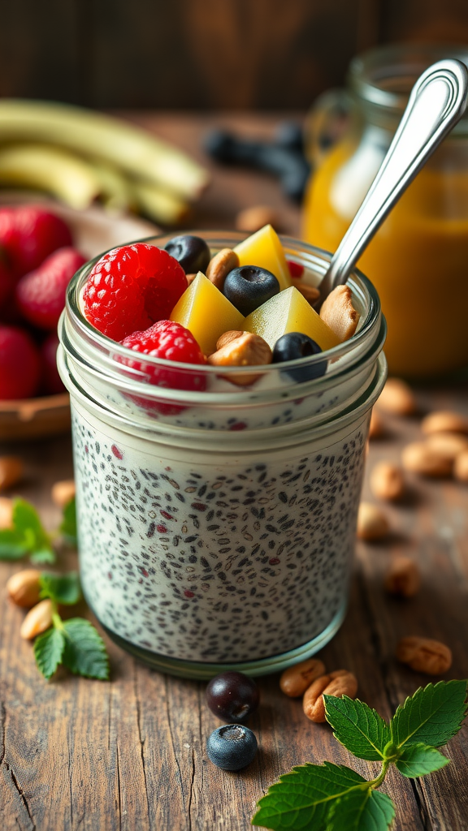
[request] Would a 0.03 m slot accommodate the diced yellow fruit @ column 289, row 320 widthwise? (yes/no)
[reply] Yes.
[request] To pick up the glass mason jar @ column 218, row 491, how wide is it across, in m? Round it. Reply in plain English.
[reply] Width-wise, the glass mason jar @ column 218, row 491 comes in at 0.07 m.
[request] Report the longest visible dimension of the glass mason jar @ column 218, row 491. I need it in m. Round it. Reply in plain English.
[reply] Lengthwise, the glass mason jar @ column 218, row 491 comes in at around 0.11 m.
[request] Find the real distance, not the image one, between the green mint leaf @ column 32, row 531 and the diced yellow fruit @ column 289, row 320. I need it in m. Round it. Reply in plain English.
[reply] As the crow flies, the green mint leaf @ column 32, row 531 to the diced yellow fruit @ column 289, row 320 is 0.12 m.
